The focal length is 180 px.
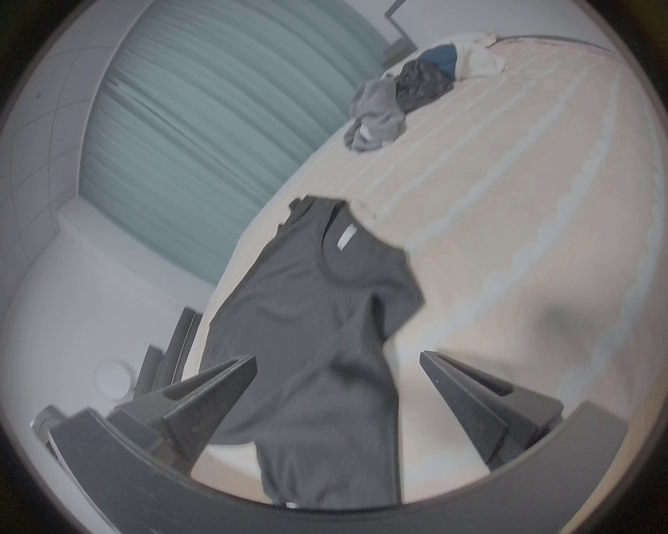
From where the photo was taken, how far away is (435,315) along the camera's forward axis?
115 millimetres

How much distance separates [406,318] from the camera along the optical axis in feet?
0.414

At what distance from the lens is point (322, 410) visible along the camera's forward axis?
128 mm

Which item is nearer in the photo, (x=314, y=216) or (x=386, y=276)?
(x=386, y=276)

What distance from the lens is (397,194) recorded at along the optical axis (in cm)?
21.3

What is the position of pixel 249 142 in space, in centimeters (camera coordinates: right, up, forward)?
(-66.1, 98.8, 118.5)

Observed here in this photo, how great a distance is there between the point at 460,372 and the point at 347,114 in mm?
1637

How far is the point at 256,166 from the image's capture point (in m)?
1.335

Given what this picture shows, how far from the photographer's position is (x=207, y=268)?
210.7 cm

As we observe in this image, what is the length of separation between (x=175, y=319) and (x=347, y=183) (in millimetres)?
2539

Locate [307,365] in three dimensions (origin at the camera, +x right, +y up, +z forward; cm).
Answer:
(-2.7, -10.3, 17.4)

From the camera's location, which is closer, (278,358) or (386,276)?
(386,276)

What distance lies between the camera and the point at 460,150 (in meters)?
0.169

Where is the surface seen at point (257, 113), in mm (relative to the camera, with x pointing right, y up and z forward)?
(-566, 1144, 1035)

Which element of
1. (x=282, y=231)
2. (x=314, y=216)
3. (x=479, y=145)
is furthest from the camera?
(x=282, y=231)

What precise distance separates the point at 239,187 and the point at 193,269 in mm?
1417

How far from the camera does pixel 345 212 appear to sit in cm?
27.0

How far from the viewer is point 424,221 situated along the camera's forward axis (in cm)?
16.3

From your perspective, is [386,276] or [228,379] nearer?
[228,379]

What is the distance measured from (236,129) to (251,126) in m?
0.127

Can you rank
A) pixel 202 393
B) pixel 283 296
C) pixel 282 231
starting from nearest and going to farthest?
pixel 202 393
pixel 283 296
pixel 282 231

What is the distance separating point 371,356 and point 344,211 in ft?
0.698

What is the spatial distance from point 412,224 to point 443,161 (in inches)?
4.12
